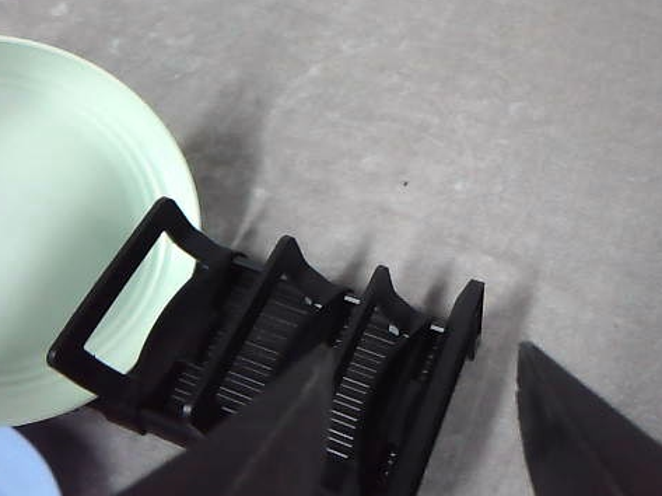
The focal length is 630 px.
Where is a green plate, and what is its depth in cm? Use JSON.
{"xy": [69, 159], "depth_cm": 36.7}
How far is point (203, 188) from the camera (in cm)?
45.1
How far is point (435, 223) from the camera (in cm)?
42.7
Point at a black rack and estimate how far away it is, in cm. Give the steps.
Location: (244, 320)
Endpoints: (92, 288), (444, 413)
Apparent size = √((444 - 92)² + (413 - 288)²) = 374 px
Real size ≈ 18.9 cm
Depth = focal length × real size / apparent size = 630 × 18.9 / 374 = 31.8 cm
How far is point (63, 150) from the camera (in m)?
0.366
